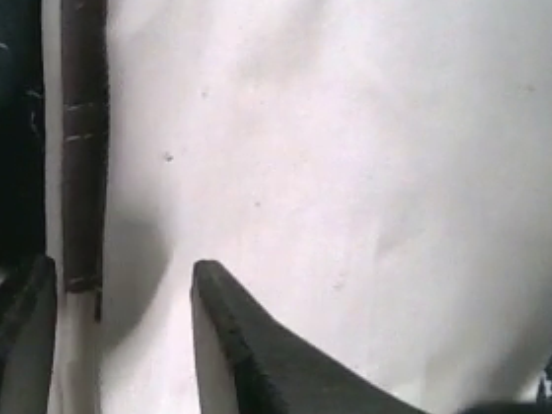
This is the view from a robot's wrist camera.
the spot at (66, 377) camera range (inches) ... 6.4
the spot at (422, 148) camera range (inches) ... 7.6
the spot at (438, 158) distance from lens (inches) ... 7.8
the spot at (485, 73) camera depth (inches) ... 7.8
distance camera to the spot at (85, 38) (inches) ... 5.7
dist the spot at (460, 294) to the spot at (422, 148) (inches) ... 1.6
the spot at (460, 294) depth (from camera) (inches) ... 8.3
the spot at (470, 353) depth estimate (inches) ... 8.6
